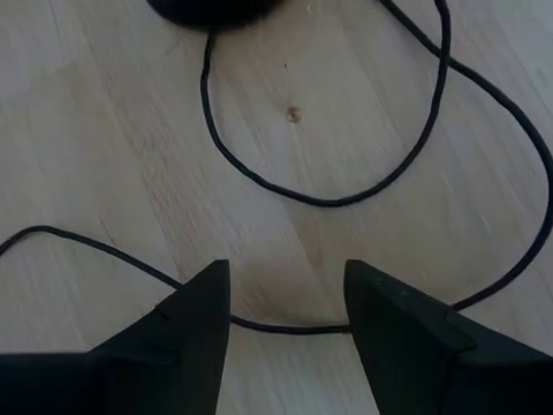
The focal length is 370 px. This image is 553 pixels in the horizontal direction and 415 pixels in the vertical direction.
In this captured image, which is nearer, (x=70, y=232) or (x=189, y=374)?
(x=189, y=374)

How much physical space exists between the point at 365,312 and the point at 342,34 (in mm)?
94

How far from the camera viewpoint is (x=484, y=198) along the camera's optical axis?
12.1 centimetres

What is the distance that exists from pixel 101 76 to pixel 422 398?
0.145m

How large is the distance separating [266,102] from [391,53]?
44mm

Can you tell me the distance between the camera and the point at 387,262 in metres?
0.123

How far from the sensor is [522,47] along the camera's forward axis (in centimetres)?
12.3

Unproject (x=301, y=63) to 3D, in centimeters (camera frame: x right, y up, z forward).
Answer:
(0.8, 5.0, 13.1)

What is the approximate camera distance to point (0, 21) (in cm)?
14.7

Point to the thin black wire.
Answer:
(342,202)

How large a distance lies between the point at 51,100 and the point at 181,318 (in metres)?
0.121

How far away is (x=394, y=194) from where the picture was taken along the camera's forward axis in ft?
0.408

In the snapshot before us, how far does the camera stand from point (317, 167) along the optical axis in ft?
0.420

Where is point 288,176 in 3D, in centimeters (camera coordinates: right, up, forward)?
(0.4, 1.0, 12.9)

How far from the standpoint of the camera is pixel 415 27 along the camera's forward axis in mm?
127

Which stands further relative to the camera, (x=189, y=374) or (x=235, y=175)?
(x=235, y=175)

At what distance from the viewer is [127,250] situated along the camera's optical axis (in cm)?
13.4
